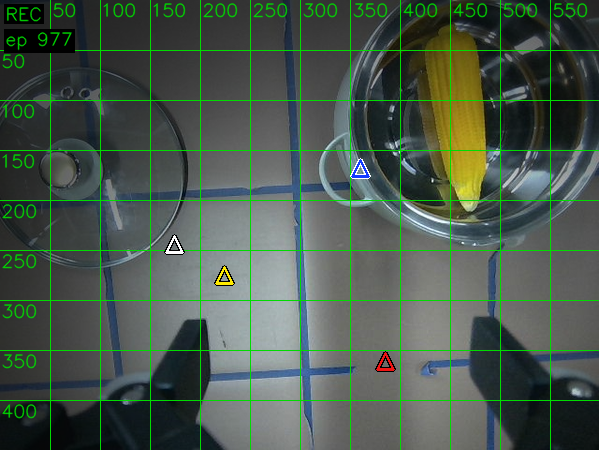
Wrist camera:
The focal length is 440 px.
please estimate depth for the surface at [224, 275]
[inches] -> 21.3
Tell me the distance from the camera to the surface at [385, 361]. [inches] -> 22.0
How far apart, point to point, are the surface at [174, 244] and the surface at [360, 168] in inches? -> 10.5
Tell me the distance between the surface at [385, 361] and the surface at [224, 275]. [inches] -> 9.1
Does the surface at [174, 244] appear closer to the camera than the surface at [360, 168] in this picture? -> No.
